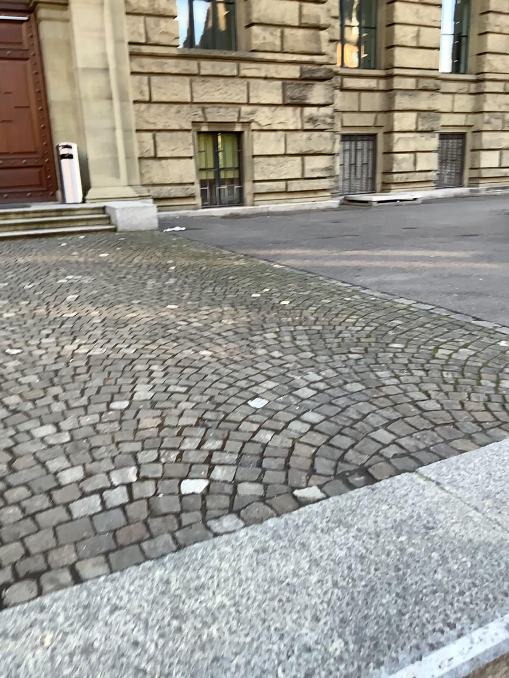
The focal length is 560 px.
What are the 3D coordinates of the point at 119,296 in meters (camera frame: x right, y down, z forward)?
(-1.09, -0.28, 4.56)

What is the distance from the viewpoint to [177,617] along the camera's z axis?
4.58 ft

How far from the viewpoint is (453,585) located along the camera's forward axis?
1.46 m

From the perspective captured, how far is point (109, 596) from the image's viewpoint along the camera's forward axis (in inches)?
57.9

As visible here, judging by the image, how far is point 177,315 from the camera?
4031mm

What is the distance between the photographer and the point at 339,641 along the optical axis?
4.29 ft

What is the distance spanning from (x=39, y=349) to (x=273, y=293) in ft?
6.29

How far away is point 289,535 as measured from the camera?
5.54 ft

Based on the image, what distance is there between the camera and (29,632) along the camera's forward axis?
4.47 feet

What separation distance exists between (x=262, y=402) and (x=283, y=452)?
0.46m

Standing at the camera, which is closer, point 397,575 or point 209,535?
point 397,575

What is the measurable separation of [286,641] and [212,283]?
3.82 meters

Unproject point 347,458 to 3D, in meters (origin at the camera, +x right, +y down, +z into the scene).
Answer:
(0.36, 0.48, 2.12)

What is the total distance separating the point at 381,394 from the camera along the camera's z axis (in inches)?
105

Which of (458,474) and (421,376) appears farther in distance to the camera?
(421,376)

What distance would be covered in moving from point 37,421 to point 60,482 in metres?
0.56

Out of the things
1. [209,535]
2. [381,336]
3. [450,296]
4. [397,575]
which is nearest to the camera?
[397,575]

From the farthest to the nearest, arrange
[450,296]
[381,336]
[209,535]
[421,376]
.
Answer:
[450,296]
[381,336]
[421,376]
[209,535]

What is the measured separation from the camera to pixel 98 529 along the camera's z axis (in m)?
1.75

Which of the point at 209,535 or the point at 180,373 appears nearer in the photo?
the point at 209,535

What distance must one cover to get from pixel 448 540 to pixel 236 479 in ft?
2.40

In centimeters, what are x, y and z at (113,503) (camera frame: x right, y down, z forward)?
(-47, 57, 188)

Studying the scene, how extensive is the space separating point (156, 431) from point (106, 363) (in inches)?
36.1
